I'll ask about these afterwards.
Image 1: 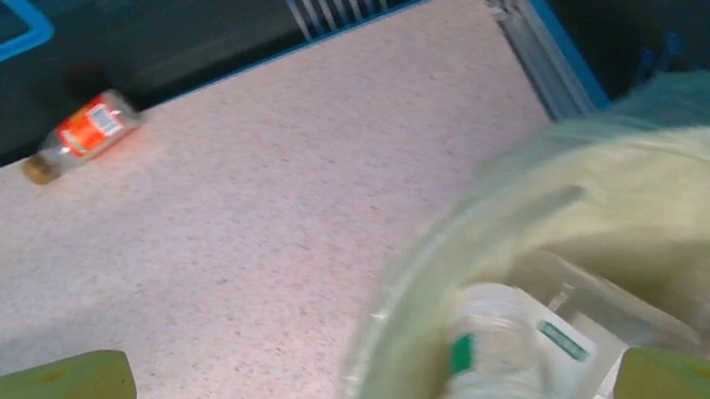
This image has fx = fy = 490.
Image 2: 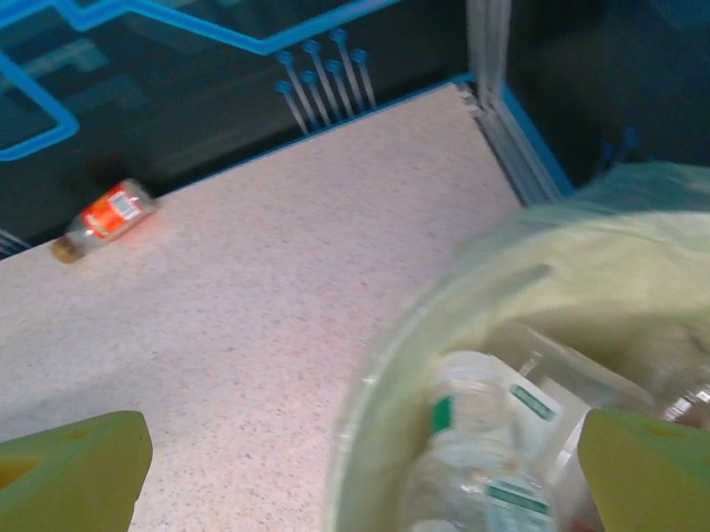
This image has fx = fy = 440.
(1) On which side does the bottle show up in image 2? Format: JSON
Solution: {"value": "left"}
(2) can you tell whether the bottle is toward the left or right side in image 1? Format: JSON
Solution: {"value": "left"}
